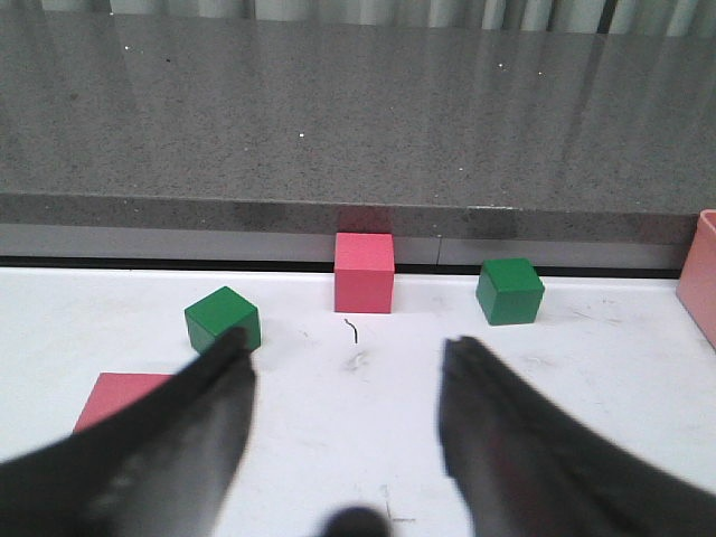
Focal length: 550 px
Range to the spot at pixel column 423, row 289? The camera is 23.9 inches from the spot at pixel column 423, row 289.
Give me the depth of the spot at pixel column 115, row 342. 20.8 inches, roughly.
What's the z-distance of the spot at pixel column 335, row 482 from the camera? Approximately 16.8 inches.
